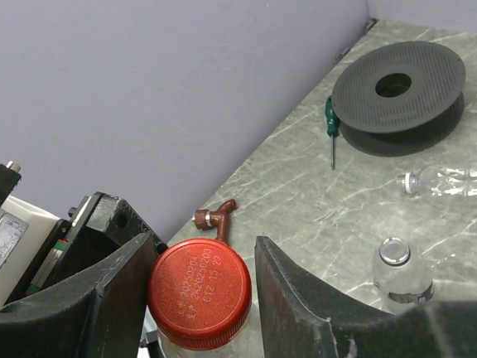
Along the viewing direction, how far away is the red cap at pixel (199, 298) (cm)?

About 12.7 centimetres

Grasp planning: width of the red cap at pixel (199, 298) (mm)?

About 37 millimetres

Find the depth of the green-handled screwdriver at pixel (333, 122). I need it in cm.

About 66.7 centimetres

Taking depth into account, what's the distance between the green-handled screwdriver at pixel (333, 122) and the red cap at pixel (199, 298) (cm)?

About 61.0 centimetres

